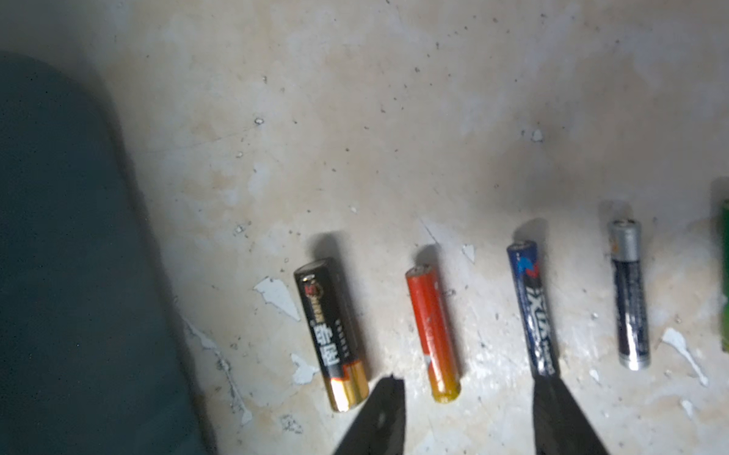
Question: Work out how far the point at (159, 45) is from the camera's viewpoint.
Answer: 168 mm

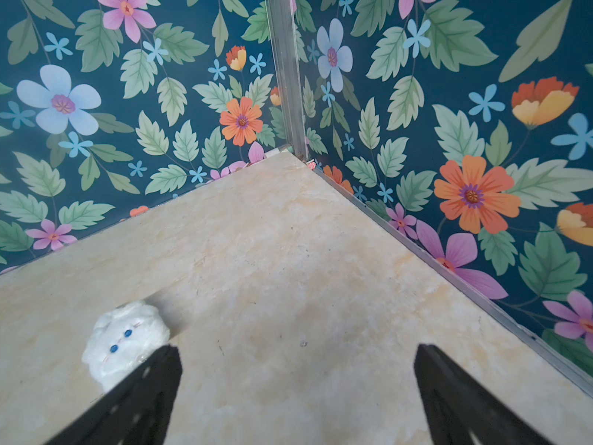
Question: Work out how far the point at (376, 225) is from the camera's viewpoint.
Answer: 368 mm

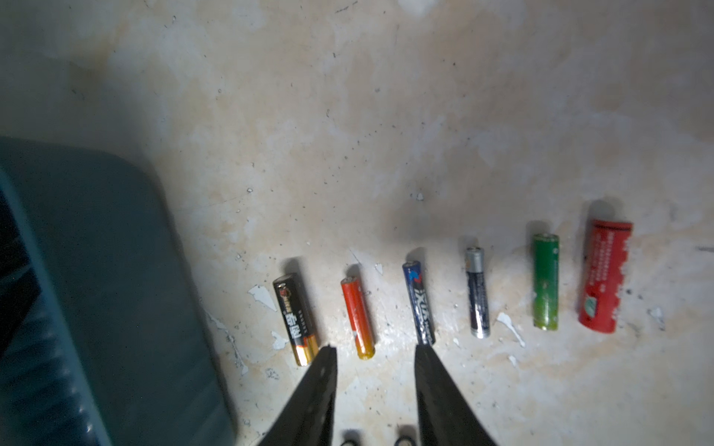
Question: Work out how far the point at (428, 127) is from the camera's viewpoint.
Answer: 127 mm

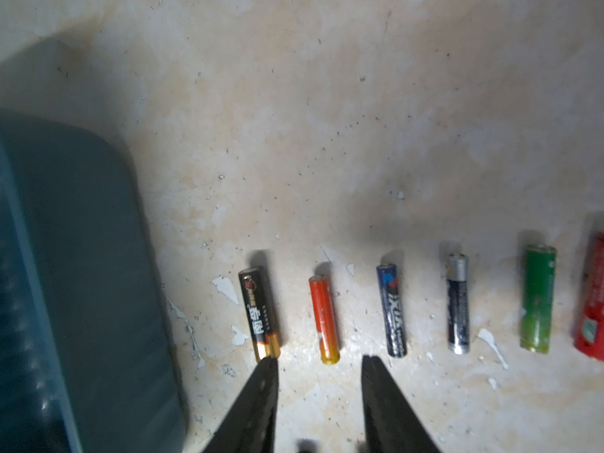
Question: Work out how far the point at (145, 152) is from the camera's viewpoint.
Answer: 171 mm

